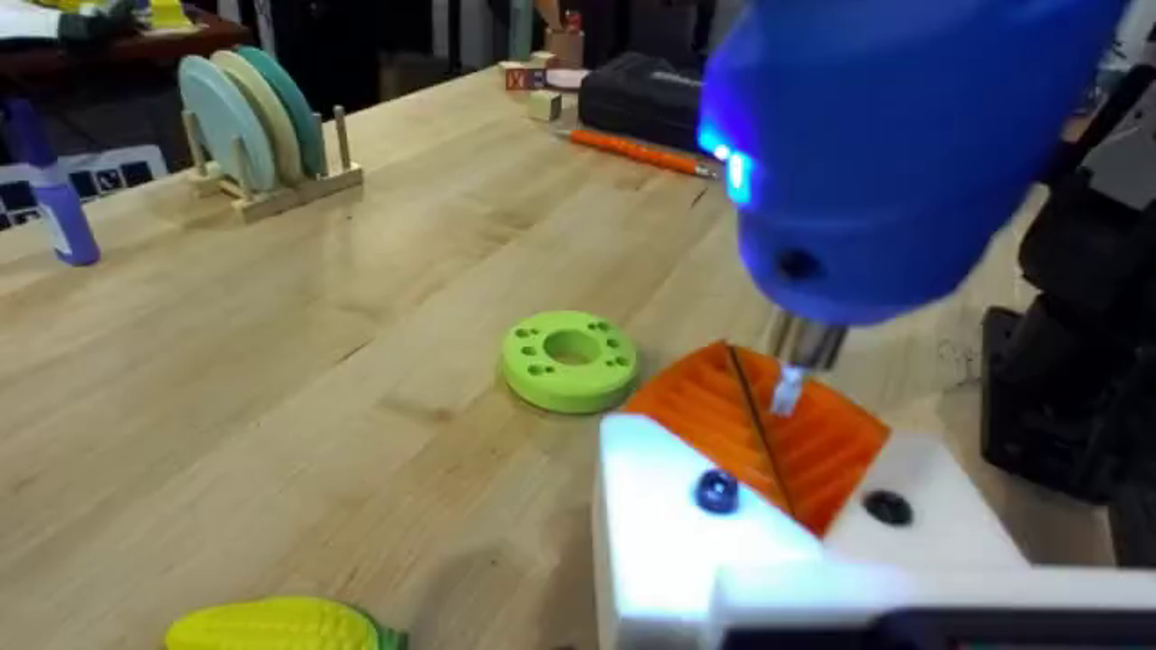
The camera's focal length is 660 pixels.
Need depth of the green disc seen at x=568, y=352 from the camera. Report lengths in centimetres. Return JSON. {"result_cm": 44.8}
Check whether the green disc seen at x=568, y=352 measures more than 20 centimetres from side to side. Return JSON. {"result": false}
